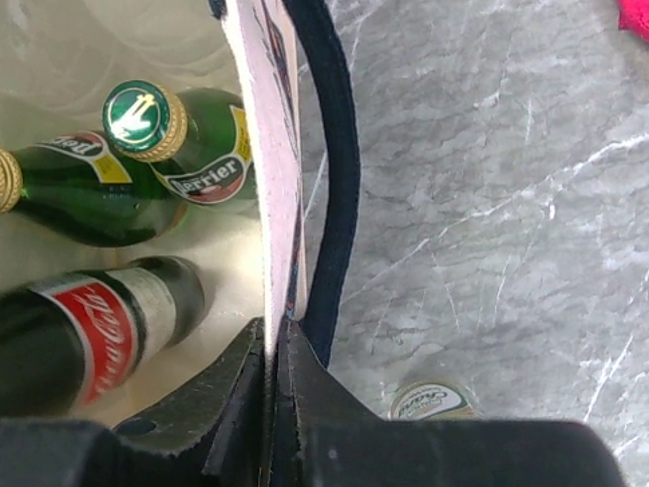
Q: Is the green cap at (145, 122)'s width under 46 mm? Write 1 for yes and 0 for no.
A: 1
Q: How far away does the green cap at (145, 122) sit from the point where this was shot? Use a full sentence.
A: In this image, the depth of the green cap at (145, 122) is roughly 0.183 m.
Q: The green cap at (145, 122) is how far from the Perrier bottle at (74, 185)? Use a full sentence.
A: The 3D distance between the Perrier bottle at (74, 185) and the green cap at (145, 122) comes to 0.078 m.
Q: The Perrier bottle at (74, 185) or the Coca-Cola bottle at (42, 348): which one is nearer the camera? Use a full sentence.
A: Looking at the Perrier bottle at (74, 185) and the Coca-Cola bottle at (42, 348), what sits nearer the lens is the Coca-Cola bottle.
